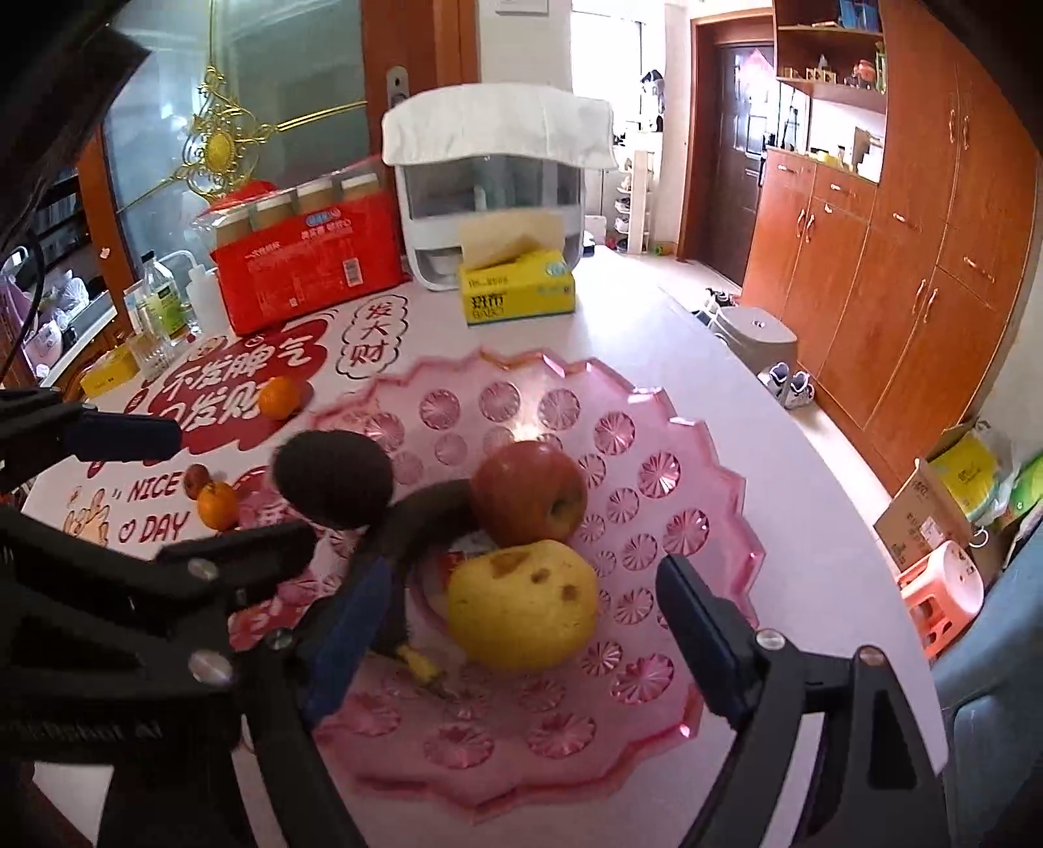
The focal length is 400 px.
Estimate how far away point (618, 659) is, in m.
0.17
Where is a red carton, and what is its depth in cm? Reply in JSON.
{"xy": [334, 254], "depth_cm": 48.1}
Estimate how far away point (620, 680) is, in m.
0.15
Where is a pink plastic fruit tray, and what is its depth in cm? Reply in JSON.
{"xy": [566, 731], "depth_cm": 13.3}
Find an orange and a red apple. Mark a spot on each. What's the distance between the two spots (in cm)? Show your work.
Orange: at (280, 396), depth ≈ 32.8 cm
Red apple: at (527, 490), depth ≈ 20.6 cm
Gap across the image ≈ 24.4 cm
Depth gap = 32.8 - 20.6 = 12.2 cm
Total distance = sqrt(gap across the image^2 + depth gap^2) = sqrt(24.4^2 + 12.2^2) = 27.3 cm
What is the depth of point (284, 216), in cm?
42.2
